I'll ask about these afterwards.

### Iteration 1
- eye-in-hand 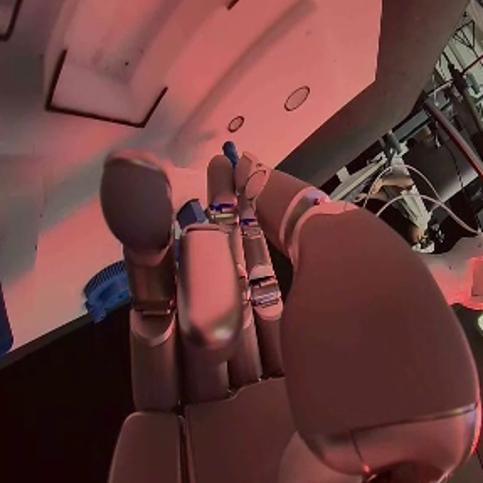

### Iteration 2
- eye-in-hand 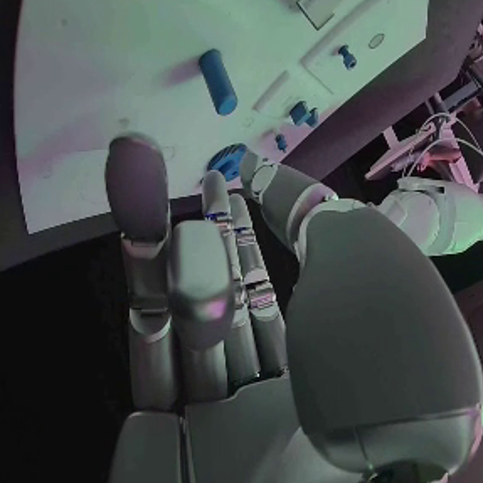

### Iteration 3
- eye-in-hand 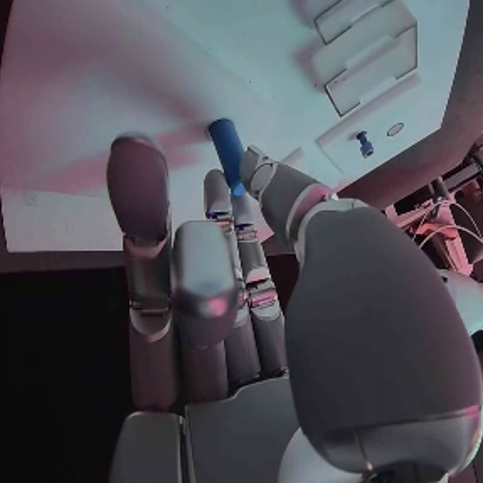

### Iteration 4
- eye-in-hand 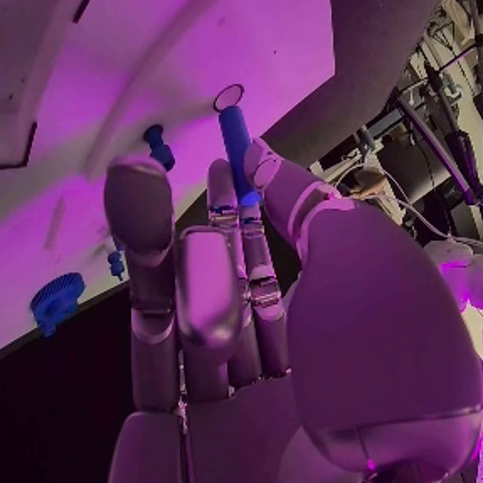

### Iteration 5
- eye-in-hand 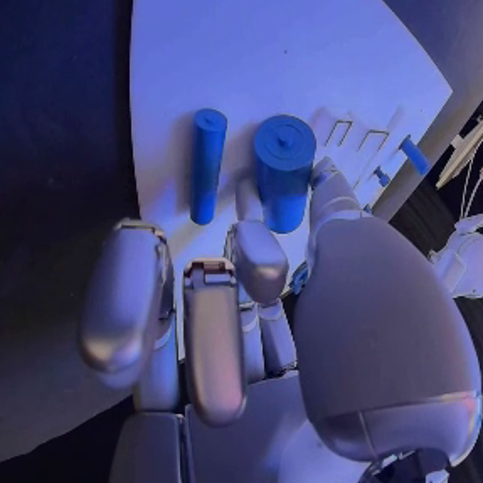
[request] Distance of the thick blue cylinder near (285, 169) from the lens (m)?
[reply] 0.107
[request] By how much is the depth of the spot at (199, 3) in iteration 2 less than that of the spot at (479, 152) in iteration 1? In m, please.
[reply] 0.298
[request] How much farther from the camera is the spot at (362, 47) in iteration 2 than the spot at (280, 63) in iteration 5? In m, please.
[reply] 0.105
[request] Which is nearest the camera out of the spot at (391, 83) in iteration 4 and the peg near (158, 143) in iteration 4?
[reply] peg near (158, 143) in iteration 4
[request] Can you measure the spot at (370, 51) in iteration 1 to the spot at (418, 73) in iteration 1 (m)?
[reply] 0.200
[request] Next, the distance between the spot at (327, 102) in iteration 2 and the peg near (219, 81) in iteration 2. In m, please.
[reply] 0.217
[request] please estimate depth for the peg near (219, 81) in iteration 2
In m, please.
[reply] 0.139
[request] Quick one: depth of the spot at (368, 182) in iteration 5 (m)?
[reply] 0.245
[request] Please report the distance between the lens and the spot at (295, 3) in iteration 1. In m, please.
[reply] 0.085
